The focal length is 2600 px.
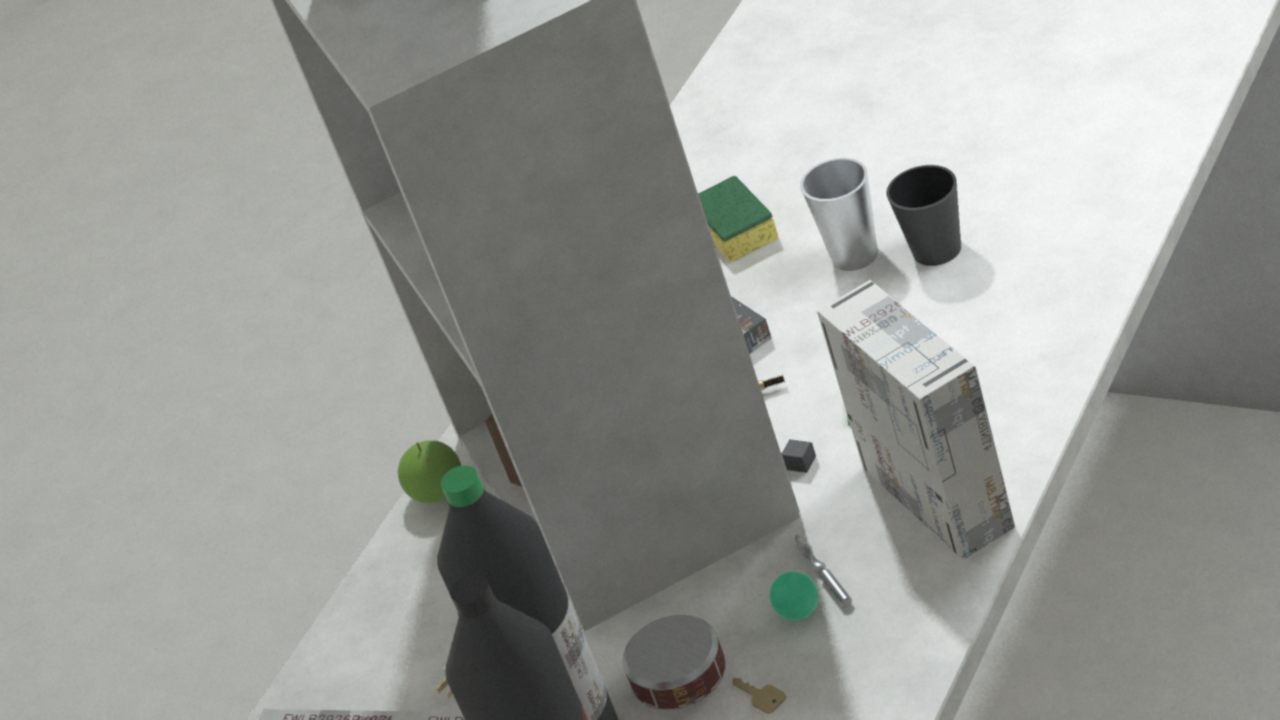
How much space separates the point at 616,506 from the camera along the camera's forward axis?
88.99 inches

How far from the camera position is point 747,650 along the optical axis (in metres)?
2.250

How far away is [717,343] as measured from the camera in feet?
7.258

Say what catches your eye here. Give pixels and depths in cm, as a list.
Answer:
- sponge (737, 218): 266.1 cm

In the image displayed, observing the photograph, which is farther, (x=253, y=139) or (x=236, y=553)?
(x=253, y=139)

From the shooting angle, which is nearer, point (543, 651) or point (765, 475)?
point (543, 651)

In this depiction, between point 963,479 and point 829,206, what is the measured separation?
1.386 feet

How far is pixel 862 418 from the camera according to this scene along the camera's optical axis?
90.79 inches

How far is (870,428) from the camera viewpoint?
7.547ft

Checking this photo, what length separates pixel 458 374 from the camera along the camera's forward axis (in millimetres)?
2513

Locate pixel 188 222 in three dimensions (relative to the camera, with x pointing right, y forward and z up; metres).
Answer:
(-0.826, 4.752, 0.251)

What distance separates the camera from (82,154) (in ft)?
16.508

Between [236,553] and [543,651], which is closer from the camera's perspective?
[543,651]

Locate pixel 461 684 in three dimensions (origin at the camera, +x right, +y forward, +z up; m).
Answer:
(-0.135, 1.966, -0.245)

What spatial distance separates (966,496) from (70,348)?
2657mm

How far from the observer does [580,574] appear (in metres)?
2.284

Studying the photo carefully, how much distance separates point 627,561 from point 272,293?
7.608 ft

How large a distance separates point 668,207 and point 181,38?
333.4 centimetres
